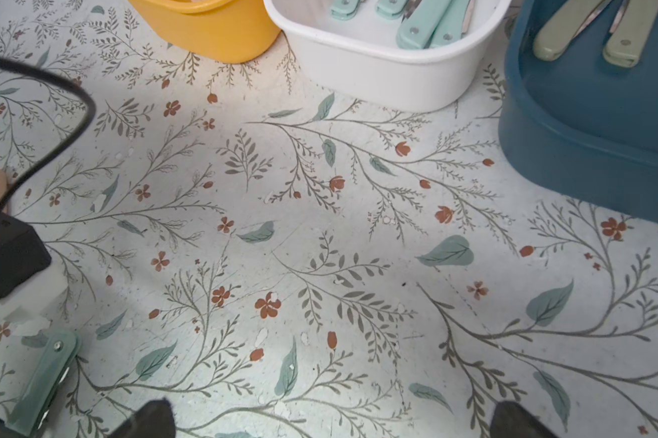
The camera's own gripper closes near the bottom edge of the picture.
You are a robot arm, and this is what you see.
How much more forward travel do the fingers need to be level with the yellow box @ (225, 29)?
24.2 cm.
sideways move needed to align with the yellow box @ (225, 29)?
Left by 8.8 cm.
